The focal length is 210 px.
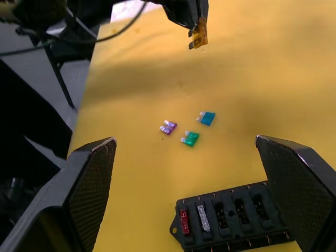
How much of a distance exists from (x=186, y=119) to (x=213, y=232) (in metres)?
0.137

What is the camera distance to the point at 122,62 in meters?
0.364

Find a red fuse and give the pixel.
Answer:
(183, 221)

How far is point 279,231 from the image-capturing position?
0.497 ft

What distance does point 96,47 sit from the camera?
41.6 centimetres

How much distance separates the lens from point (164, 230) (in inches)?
7.48

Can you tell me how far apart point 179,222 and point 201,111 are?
0.461 feet

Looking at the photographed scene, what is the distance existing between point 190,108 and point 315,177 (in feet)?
0.688

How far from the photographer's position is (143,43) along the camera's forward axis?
1.248 feet

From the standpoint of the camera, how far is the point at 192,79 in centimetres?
29.9

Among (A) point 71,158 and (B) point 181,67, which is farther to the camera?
(B) point 181,67

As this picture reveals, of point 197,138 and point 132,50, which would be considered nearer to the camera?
point 197,138

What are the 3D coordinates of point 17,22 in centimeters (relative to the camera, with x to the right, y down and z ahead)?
(-19.6, -13.3, 25.8)

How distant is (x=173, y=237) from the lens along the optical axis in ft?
0.608

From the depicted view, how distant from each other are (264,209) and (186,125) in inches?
5.02

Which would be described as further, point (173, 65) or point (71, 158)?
point (173, 65)

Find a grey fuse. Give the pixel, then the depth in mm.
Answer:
(203, 217), 161 mm

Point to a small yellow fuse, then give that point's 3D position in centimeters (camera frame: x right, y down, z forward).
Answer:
(199, 37), at (2.7, -7.9, 18.3)

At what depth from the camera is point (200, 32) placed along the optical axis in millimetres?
181

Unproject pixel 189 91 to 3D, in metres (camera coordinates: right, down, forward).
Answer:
(0.028, -0.047, 0.286)
